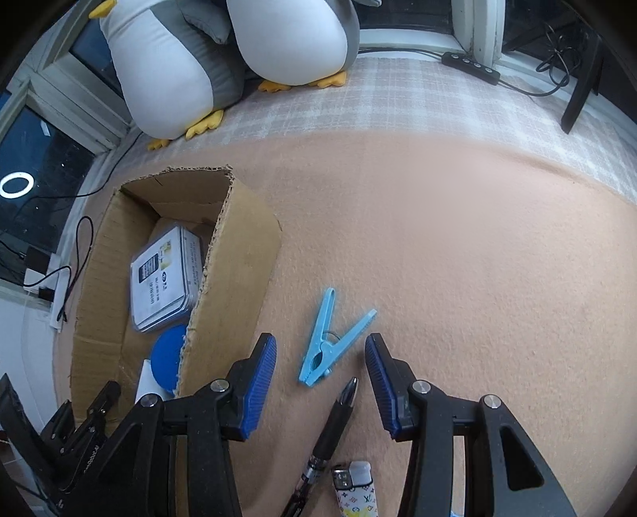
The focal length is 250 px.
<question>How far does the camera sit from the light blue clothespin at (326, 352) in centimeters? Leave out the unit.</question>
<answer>12.6</answer>
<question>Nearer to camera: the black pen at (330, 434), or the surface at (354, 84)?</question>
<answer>black pen at (330, 434)</answer>
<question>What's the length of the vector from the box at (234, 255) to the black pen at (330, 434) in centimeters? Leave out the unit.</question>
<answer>10.9</answer>
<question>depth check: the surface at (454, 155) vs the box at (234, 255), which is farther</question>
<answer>surface at (454, 155)</answer>
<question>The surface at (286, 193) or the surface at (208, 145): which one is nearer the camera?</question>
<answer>surface at (286, 193)</answer>
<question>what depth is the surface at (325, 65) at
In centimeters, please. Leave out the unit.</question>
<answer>17.4</answer>
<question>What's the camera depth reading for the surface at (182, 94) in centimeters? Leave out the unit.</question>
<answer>19.0</answer>
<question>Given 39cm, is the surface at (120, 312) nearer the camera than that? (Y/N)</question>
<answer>Y</answer>
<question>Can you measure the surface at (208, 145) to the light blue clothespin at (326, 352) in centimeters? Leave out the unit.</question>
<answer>25.2</answer>
